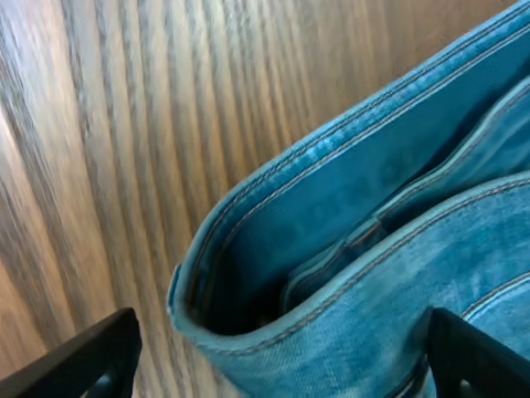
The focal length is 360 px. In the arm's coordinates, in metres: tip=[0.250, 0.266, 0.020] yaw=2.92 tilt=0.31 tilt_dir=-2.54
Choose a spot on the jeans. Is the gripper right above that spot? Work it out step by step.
Jeans: at (301, 253)
Going straight down, the gripper lands at: (269, 288)
Offset right in the picture ≈ 0.011 m
Offset up in the picture ≈ 0.012 m
Picture right, in the arm's axes = (cos(yaw), sin(yaw)) = (cos(2.92), sin(2.92)) = (-0.976, 0.220)
Picture up, in the arm's axes = (-sin(yaw), cos(yaw)) = (-0.220, -0.976)
Move = offset right × picture right + offset up × picture up = 0.011 × (-0.976, 0.220) + 0.012 × (-0.220, -0.976) = (-0.013, -0.009) m
New position = tip + move = (0.250, 0.266) + (-0.013, -0.009) = (0.237, 0.257) m
Distance to move = √((-0.013)² + (-0.009)²) = 0.016 m
Lined up (within 0.02 m)? 0.016 < 0.02, so yes
